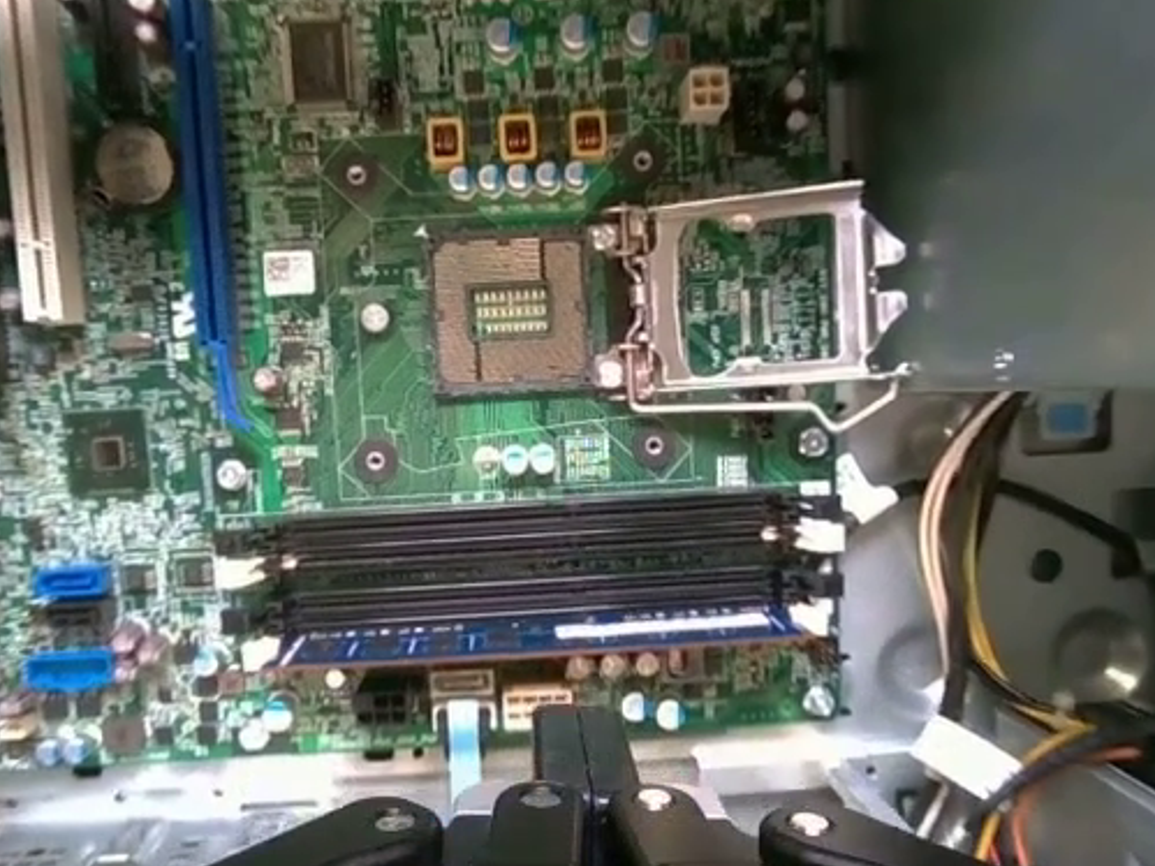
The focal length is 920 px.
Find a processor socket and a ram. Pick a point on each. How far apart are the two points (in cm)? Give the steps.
Processor socket: pixel (515, 313), depth ≈ 24.2 cm
Ram: pixel (533, 640), depth ≈ 23.2 cm
Offset across the image ≈ 8.5 cm
Depth offset = 24.2 − 23.2 = 1.0 cm
Total distance = √(offset across the image² + depth offset²) = √(8.5² + 1.0²) = 8.6 cm
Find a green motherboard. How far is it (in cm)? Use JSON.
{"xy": [369, 415], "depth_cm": 24.6}
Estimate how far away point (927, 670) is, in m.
0.266
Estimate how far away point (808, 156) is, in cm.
24.0
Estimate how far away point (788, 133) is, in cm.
23.7
